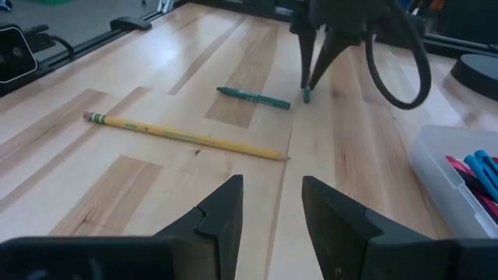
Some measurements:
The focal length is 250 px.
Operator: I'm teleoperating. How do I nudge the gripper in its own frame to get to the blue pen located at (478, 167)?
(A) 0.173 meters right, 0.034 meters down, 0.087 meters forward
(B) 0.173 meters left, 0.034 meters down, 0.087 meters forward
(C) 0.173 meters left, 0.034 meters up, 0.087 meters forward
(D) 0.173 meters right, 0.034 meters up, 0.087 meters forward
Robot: A
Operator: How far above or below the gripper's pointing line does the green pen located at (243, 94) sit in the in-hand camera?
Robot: 0.004 meters up
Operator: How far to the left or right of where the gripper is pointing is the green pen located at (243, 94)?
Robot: 0.018 meters left
